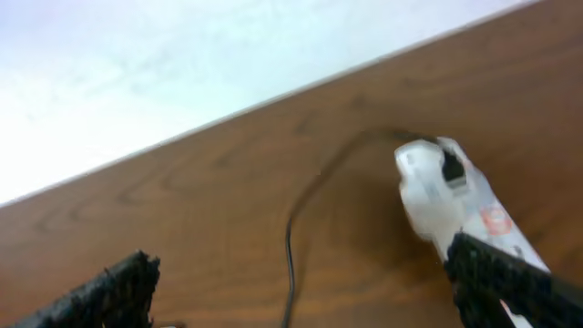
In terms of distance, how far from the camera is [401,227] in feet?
1.00

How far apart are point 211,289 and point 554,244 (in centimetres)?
33.7

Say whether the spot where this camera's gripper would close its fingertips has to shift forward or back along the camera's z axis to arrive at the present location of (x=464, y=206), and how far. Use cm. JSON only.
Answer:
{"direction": "forward", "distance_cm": 14.7}

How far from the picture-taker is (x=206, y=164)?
48.1 cm

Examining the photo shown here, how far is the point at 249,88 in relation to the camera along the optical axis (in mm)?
498

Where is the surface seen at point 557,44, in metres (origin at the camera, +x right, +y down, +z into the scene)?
(0.345, -0.152, 0.376)

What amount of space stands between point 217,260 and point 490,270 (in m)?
0.33

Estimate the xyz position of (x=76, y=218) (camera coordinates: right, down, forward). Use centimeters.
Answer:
(-37.7, 9.8, 51.8)

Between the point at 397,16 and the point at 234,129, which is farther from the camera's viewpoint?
the point at 234,129

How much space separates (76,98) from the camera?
0.47 m

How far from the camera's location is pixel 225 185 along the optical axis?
0.43 meters

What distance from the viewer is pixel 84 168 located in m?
0.59

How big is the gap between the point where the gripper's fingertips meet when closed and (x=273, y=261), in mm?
252

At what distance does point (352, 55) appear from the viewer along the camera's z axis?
0.47 m

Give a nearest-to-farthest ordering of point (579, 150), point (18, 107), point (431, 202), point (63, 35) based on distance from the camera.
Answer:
point (431, 202) → point (579, 150) → point (63, 35) → point (18, 107)

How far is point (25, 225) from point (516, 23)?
90.8 cm

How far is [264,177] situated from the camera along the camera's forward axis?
1.371ft

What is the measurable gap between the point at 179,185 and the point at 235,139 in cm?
11.5

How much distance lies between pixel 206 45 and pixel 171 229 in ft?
0.89

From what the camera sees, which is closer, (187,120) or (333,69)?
(333,69)

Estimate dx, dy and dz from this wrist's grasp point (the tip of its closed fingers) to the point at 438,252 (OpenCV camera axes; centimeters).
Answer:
(13.8, 4.8, 17.5)

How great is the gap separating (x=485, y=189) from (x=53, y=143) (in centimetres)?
66.5

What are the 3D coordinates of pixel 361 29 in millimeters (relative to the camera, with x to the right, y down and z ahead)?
(108, -199, 439)

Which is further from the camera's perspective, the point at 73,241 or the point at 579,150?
the point at 73,241

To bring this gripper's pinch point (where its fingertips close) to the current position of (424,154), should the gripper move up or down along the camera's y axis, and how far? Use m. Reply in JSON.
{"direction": "up", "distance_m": 0.044}

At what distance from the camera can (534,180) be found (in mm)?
286

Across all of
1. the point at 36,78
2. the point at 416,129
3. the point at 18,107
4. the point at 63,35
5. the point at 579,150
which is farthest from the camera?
the point at 18,107
